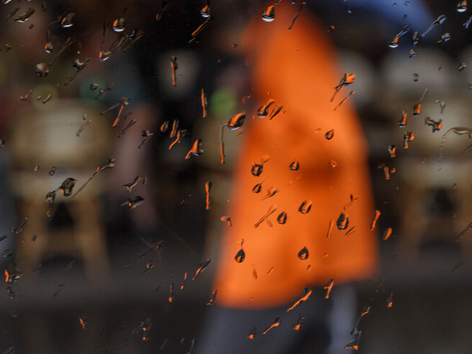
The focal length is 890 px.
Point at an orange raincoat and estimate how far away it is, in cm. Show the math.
Pixel: (295, 174)
Edge pixels: (292, 301), (302, 13)
Span in pixels = sqrt((302 - 292)**2 + (301 - 13)**2) = 288 px
True span ~ 90.7 cm
Distance from the camera = focal length * true span / span in pixels = 890 * 90.7 / 288 = 280.3 cm
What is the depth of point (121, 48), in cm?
273.6
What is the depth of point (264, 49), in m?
2.770
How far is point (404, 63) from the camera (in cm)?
277.5
